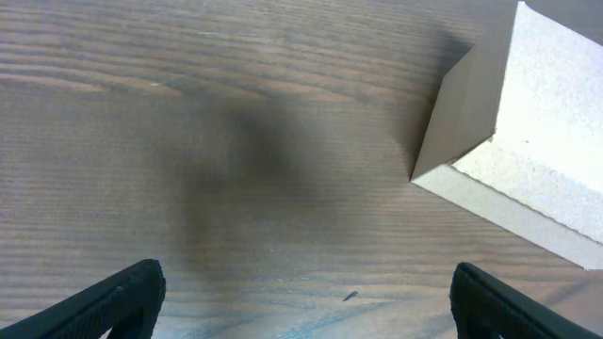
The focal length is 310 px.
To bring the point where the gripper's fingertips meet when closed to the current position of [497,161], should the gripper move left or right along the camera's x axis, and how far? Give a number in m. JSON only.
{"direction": "right", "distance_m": 0.128}

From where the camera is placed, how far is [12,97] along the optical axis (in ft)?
0.790

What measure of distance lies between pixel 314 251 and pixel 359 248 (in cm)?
3.9

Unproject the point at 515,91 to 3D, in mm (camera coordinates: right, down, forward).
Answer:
(138, -51, 198)

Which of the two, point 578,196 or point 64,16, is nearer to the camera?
point 578,196

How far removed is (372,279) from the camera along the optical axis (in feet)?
0.815

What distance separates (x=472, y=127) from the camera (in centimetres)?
21.1

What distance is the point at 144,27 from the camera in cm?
28.2

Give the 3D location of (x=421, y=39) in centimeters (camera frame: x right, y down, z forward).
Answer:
(13.3, -14.8, 34.4)

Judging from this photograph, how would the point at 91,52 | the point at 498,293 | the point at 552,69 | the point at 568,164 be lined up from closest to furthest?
the point at 498,293 < the point at 568,164 < the point at 552,69 < the point at 91,52

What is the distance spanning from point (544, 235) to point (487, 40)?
0.578 ft

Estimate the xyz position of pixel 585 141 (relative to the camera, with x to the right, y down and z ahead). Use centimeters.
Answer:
(18.3, -1.9, 19.6)

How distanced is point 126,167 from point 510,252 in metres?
0.341

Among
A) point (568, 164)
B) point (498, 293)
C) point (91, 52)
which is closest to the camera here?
point (498, 293)

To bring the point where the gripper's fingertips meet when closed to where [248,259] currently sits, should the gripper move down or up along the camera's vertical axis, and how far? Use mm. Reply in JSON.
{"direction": "down", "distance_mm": 35}

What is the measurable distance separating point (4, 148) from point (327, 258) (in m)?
0.260

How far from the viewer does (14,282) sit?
20.3 cm

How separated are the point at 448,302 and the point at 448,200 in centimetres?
8.9

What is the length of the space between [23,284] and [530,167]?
1.123 feet

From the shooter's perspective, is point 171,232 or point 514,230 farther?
point 514,230

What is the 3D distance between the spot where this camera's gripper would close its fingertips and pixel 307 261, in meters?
0.153

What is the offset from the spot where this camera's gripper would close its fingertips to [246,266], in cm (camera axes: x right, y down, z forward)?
(-4.3, 4.0, 13.9)

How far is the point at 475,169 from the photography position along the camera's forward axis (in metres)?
0.216

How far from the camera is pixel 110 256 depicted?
0.718 ft

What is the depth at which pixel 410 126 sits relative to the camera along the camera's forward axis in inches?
11.92

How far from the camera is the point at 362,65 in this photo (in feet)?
1.035

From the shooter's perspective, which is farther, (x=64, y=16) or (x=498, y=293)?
(x=64, y=16)
